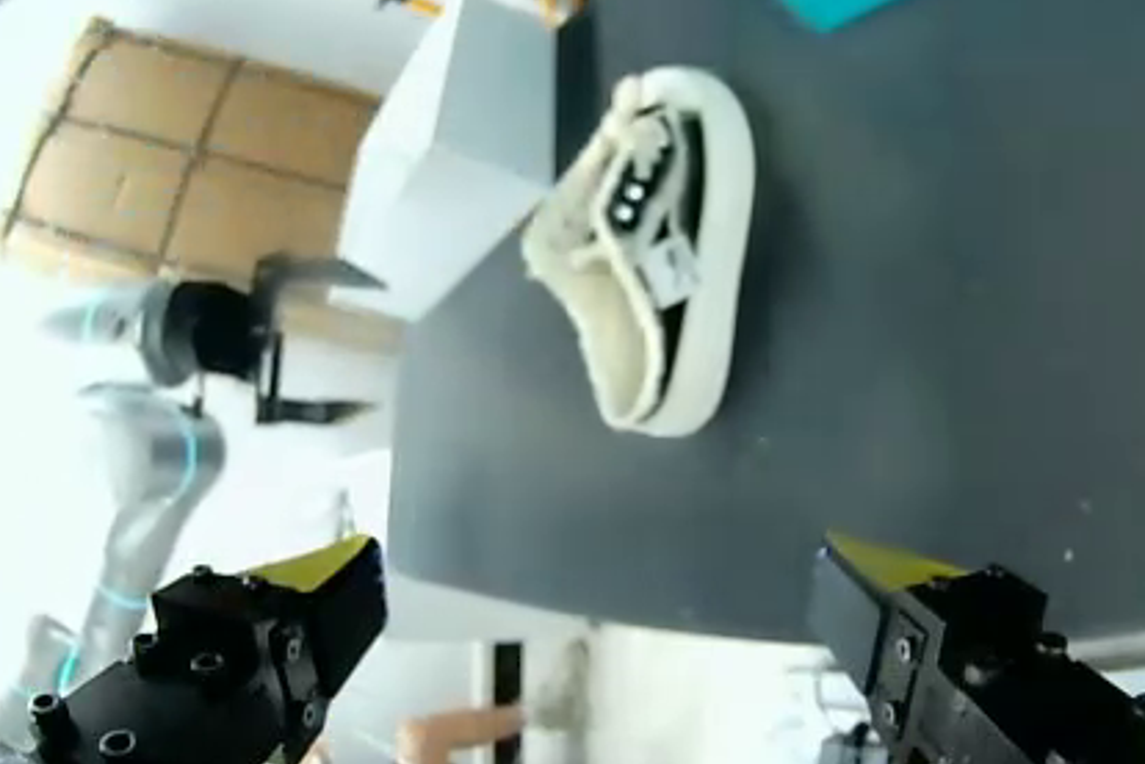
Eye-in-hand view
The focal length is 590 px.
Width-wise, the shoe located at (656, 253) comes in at 14.2 cm.
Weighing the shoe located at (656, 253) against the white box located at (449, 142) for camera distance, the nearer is the shoe.
